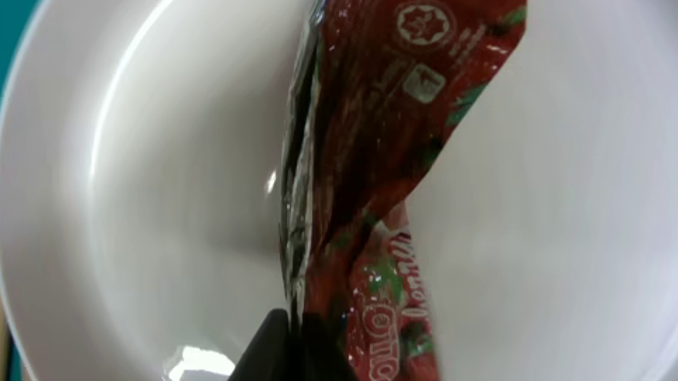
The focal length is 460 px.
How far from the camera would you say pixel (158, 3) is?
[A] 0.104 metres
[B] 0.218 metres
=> [A]
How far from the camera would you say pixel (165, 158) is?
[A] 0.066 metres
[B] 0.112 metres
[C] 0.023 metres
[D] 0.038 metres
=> [B]
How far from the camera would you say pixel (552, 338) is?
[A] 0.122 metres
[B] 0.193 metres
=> [A]
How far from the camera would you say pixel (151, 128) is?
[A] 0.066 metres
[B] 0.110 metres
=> [B]
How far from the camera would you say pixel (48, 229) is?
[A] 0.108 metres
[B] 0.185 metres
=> [A]
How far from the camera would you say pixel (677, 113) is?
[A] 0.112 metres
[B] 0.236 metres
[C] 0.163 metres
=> [A]
